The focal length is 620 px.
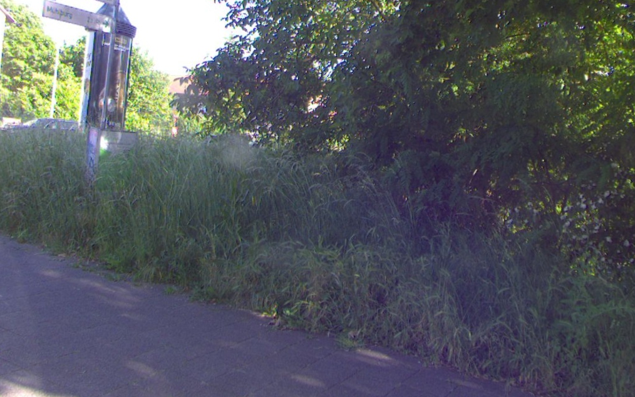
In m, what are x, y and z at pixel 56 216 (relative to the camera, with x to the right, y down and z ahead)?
(-2.96, 0.19, 6.97)

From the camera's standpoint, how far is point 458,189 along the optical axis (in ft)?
28.0

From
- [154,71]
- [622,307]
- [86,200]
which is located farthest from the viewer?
[154,71]

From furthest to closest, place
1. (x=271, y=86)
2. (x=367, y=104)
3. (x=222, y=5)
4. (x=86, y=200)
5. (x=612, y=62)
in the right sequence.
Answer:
(x=612, y=62), (x=271, y=86), (x=222, y=5), (x=367, y=104), (x=86, y=200)

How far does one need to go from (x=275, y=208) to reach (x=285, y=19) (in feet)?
13.7

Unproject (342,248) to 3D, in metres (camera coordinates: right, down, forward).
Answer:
(0.26, 0.50, 6.49)

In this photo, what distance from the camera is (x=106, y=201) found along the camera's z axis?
6732mm

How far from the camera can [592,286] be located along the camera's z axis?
551 centimetres

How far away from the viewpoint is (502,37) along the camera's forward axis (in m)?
6.29

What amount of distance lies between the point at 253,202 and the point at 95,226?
1.81 metres

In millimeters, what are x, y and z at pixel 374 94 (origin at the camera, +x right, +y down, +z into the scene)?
(764, -1359, 8319)

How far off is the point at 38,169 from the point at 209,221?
2648 millimetres

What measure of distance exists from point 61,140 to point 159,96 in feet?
126

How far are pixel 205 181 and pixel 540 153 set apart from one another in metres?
3.93

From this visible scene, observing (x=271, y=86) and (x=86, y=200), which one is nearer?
(x=86, y=200)

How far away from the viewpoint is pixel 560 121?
7973mm

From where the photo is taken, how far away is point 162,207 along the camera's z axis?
22.5 ft

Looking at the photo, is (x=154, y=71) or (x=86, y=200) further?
(x=154, y=71)

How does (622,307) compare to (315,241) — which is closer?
(622,307)

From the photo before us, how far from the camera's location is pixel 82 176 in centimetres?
820

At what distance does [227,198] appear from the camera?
7174mm

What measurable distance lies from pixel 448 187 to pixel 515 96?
1787 millimetres

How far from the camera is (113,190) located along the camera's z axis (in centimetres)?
706
